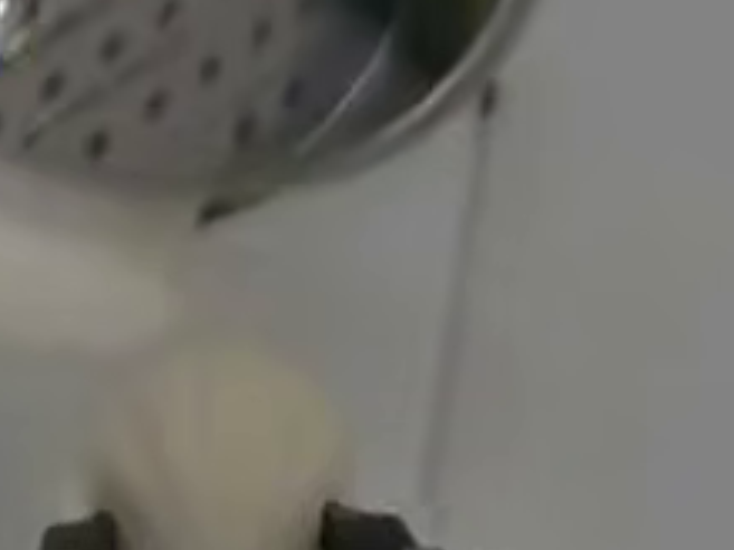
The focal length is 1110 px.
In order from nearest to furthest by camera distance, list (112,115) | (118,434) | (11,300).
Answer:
(118,434) < (11,300) < (112,115)

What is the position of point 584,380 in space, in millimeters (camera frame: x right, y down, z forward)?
(117, 59, 644)

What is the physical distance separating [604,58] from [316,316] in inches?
9.92

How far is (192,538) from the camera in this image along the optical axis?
219 millimetres

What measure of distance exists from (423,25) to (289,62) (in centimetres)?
4.9

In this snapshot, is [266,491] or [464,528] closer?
[266,491]

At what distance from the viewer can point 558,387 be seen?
2.075ft

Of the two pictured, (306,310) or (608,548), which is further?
(608,548)

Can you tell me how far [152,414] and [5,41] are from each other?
0.506 ft

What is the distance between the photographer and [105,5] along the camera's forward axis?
1.134 ft

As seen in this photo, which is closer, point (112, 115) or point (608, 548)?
point (112, 115)

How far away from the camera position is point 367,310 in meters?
0.57

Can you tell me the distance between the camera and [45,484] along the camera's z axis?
0.46m

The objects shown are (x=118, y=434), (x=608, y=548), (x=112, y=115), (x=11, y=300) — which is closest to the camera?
(x=118, y=434)

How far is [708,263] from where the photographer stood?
0.71 meters

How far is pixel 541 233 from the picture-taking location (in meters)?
0.64

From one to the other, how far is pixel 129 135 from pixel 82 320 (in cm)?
8.6

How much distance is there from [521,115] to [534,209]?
0.05 meters

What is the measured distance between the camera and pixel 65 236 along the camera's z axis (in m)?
0.27

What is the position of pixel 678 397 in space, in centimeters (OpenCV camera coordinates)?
(17.7, 7.1, 68.2)

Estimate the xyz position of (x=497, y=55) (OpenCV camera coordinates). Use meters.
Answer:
(0.036, -0.064, 0.333)

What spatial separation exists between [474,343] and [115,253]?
345 mm

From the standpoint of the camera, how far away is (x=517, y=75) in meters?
0.64
